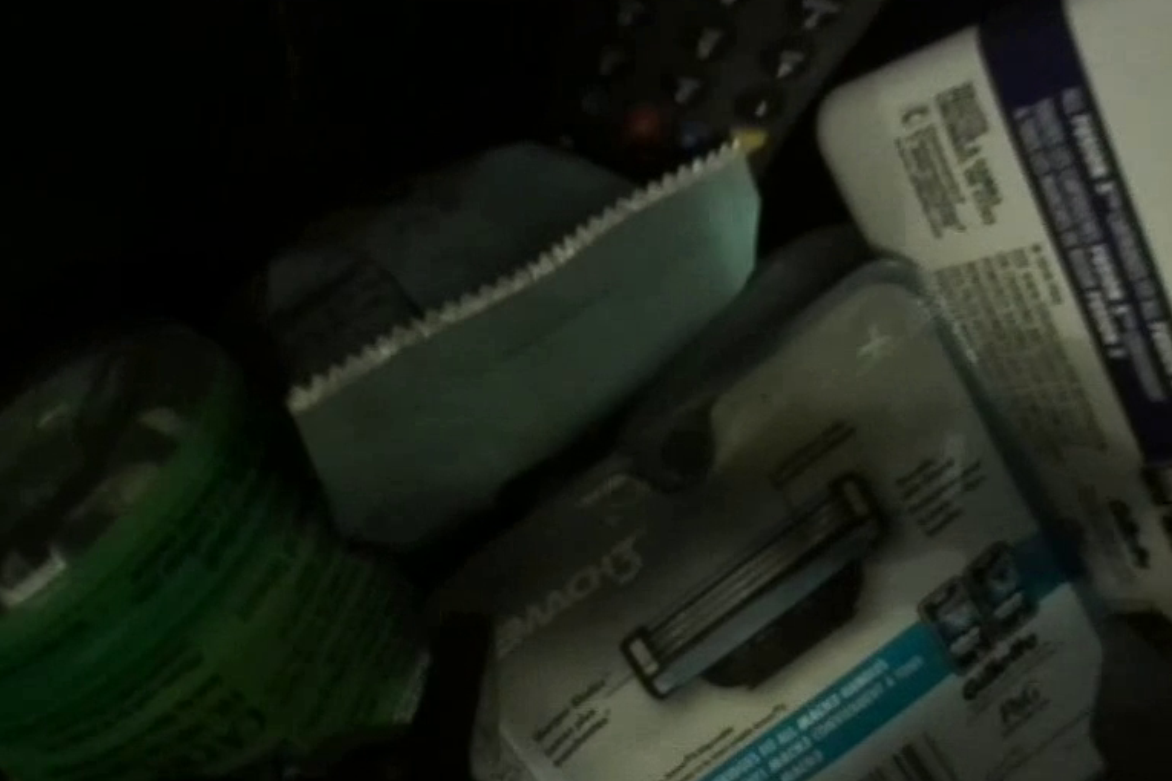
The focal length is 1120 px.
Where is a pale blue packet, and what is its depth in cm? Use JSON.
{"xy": [543, 337], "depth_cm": 17.0}
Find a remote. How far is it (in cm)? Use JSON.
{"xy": [739, 29], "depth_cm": 17.0}
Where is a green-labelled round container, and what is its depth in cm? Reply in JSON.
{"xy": [189, 640], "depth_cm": 15.2}
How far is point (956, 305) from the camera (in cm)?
18.3
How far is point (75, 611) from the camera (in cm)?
14.4
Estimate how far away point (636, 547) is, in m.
0.183
